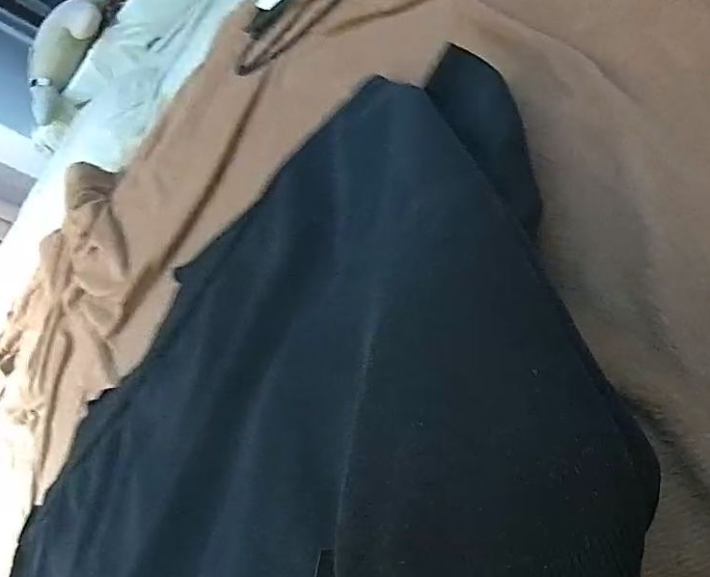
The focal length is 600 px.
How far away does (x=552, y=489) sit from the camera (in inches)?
3.26

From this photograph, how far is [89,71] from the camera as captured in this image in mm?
1493

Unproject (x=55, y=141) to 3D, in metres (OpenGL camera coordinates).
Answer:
(-0.841, 0.454, -1.545)

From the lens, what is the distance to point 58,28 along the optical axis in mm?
1464

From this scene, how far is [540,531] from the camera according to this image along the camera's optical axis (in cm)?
7.8

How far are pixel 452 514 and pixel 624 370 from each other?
82 millimetres

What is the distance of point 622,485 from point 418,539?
0.108 feet

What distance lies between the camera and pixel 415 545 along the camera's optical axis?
3.27 inches

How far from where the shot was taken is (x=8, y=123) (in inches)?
62.27

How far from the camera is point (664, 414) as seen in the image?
0.130 meters

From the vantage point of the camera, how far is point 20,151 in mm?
1588

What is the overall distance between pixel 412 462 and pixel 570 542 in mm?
29

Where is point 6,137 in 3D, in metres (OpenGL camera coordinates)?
(-1.027, 0.500, -1.559)

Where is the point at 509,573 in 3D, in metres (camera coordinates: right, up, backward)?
(0.021, -0.038, -0.074)

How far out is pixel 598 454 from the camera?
0.285ft

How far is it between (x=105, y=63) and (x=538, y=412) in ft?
5.574
